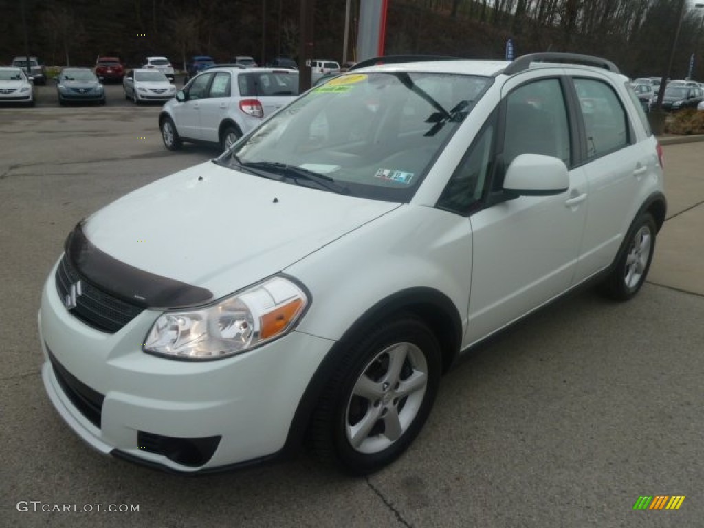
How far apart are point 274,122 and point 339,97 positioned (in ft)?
1.42

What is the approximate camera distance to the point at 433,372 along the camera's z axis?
8.56ft

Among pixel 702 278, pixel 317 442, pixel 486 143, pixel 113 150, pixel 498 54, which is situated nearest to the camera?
pixel 317 442

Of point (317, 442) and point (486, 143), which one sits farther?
point (486, 143)

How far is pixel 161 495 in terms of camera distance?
2307 mm

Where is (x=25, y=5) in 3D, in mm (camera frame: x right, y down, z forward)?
(-33343, -26401, 59500)

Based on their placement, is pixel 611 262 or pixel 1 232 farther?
pixel 1 232

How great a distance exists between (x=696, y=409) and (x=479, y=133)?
1.85 m

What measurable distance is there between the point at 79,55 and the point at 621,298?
64.6 metres

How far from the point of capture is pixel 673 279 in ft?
16.5

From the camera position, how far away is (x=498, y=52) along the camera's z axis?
187 feet

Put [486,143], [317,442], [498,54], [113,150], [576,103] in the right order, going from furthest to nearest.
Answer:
[498,54] > [113,150] > [576,103] > [486,143] > [317,442]

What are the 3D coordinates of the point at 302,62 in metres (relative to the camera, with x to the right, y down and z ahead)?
(-0.81, -3.27, 9.45)

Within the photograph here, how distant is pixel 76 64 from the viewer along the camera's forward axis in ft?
187

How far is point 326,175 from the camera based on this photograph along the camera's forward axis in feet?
9.08

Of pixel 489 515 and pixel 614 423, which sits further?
pixel 614 423

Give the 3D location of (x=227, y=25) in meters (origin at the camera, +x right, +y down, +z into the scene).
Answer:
(-14.69, -28.05, 68.69)

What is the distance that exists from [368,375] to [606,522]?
107 centimetres

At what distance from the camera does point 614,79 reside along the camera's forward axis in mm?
3963

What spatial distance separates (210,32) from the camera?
218 ft

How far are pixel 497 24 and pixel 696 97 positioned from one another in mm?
41735

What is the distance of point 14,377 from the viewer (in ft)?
10.1

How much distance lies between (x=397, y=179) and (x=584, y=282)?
1718 millimetres
